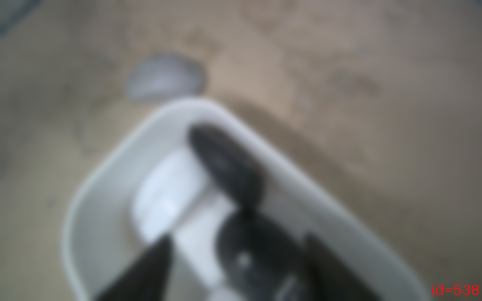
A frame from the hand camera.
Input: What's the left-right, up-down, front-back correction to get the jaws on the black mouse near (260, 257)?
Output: Right: 1.8 centimeters, then down: 5.0 centimeters, then forward: 2.6 centimeters
